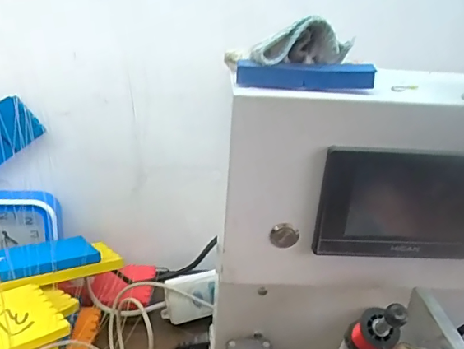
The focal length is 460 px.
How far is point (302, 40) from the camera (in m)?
0.285
